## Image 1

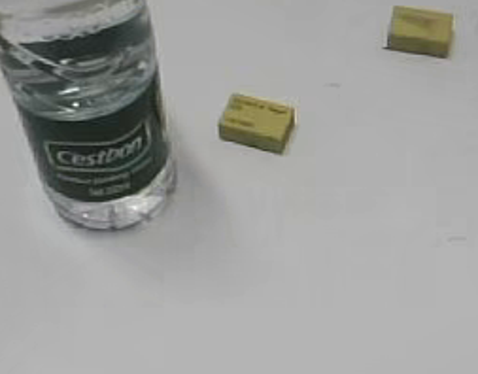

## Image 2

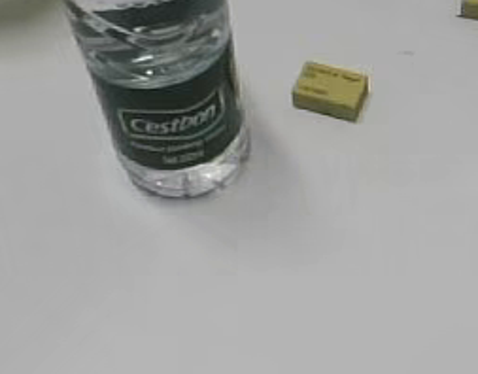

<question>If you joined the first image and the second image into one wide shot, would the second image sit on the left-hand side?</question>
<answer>yes</answer>
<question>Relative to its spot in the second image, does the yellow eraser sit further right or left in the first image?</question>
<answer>left</answer>
